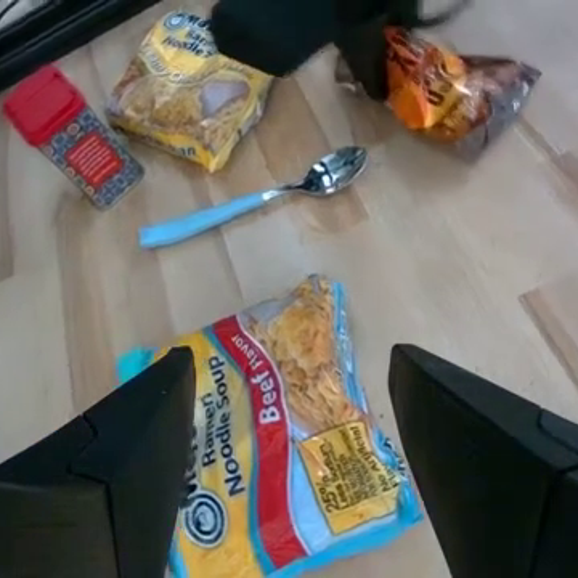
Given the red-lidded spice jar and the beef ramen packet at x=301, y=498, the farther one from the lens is the red-lidded spice jar.
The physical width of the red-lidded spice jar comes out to 4.1 cm.
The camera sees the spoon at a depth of 31.7 cm.
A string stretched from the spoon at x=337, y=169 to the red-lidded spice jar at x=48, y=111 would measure 18.5 cm.
